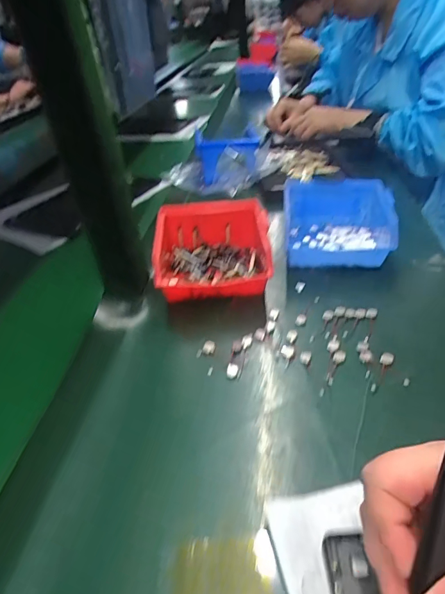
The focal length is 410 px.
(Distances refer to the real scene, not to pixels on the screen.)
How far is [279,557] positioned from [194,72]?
1.974m

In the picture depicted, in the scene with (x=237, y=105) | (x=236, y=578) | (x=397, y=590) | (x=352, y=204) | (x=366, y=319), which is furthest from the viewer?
(x=237, y=105)

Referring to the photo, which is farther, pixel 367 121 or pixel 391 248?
pixel 367 121

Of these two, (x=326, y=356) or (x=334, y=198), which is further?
(x=334, y=198)

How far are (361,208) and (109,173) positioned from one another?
32.6cm

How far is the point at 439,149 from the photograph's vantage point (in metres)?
0.683

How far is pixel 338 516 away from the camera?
251 millimetres

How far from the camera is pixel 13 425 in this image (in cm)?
48.9

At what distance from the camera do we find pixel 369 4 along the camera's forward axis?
75.0 centimetres

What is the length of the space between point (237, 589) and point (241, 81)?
4.856 feet

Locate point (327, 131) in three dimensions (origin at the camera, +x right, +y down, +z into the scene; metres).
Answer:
(0.219, -0.347, 0.857)

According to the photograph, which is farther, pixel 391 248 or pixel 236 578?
pixel 391 248

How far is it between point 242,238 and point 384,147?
0.409 metres

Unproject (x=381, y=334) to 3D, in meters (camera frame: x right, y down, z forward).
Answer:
(0.152, 0.036, 0.390)

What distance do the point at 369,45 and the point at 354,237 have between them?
0.534 metres

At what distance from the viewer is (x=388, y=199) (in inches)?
18.78

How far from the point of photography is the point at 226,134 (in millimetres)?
1329

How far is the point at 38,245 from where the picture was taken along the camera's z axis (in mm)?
602

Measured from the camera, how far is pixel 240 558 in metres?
0.239

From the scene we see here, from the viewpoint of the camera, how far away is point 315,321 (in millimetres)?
411

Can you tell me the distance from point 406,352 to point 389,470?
19.9 centimetres

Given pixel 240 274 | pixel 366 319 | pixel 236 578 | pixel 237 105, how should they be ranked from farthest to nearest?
1. pixel 237 105
2. pixel 240 274
3. pixel 366 319
4. pixel 236 578

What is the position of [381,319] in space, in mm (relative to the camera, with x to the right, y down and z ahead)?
(158, 23, 408)
